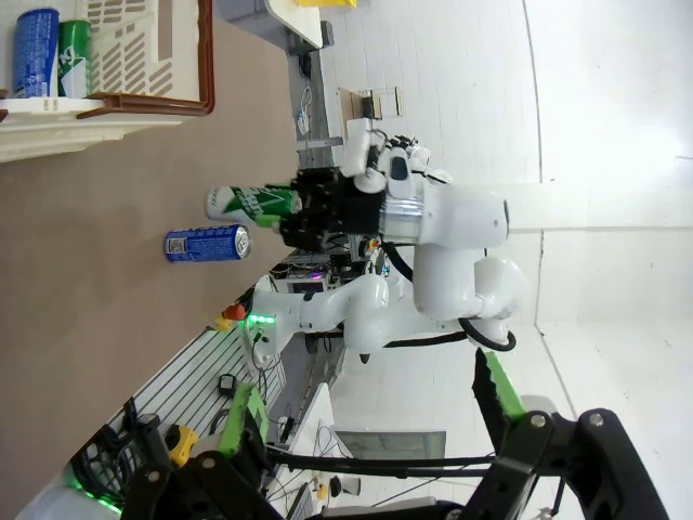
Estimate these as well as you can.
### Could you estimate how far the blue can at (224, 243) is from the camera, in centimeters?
54.1

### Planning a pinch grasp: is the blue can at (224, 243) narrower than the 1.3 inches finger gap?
No

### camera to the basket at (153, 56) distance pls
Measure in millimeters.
331

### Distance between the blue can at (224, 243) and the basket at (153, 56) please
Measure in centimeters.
28.0

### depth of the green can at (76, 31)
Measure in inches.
11.6

